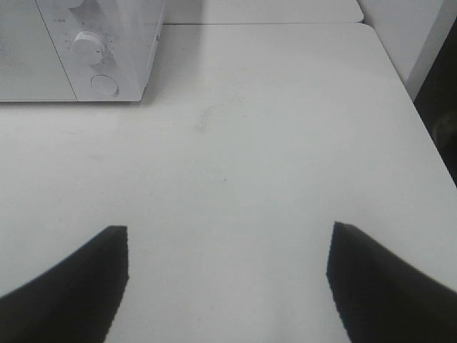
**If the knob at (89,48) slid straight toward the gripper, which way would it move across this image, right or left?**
right

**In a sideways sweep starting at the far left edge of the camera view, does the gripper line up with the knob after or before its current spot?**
before

